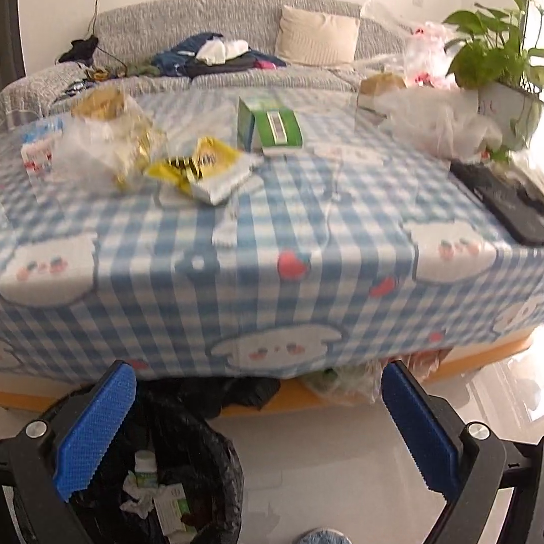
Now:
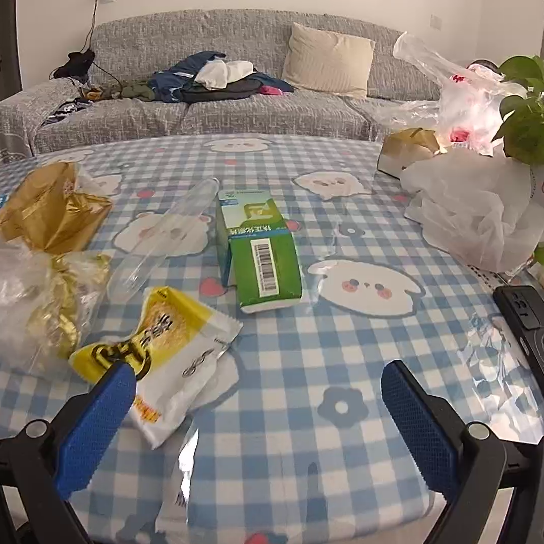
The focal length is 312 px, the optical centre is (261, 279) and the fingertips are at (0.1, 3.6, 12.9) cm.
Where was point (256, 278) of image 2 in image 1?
[271, 132]
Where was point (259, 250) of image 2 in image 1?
[272, 118]
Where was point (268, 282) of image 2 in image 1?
[279, 134]
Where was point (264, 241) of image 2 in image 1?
[276, 114]
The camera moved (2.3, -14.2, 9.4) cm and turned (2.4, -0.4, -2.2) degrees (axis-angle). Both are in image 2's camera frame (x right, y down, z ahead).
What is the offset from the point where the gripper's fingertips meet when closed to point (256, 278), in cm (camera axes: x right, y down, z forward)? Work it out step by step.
Match in image 1: (271, 132)
Lens distortion: too large to triangulate
Depth by eye ≈ 21.9 cm
Right of the camera = (x - centre x) × depth / focal length = (256 - 261) × 21.9 / 312 = -0.4 cm
Down from the camera = (y - centre y) × depth / focal length = (278 - 279) × 21.9 / 312 = -0.1 cm
From the fingertips = (right, down, depth) - fingertips = (-0.4, -0.1, 21.9) - (0.1, 3.6, 12.9) = (-0.5, -3.7, 9.0) cm
Between the fingers? no
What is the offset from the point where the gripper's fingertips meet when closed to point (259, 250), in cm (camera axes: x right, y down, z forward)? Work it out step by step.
Match in image 1: (272, 118)
Lens distortion: too large to triangulate
Depth by eye ≈ 22.4 cm
Right of the camera = (x - centre x) × depth / focal length = (259 - 261) × 22.4 / 312 = -0.1 cm
Down from the camera = (y - centre y) × depth / focal length = (250 - 279) × 22.4 / 312 = -2.1 cm
From the fingertips = (right, down, depth) - fingertips = (-0.1, -2.1, 22.4) - (0.1, 3.6, 12.9) = (-0.2, -5.7, 9.5) cm
Between the fingers? no
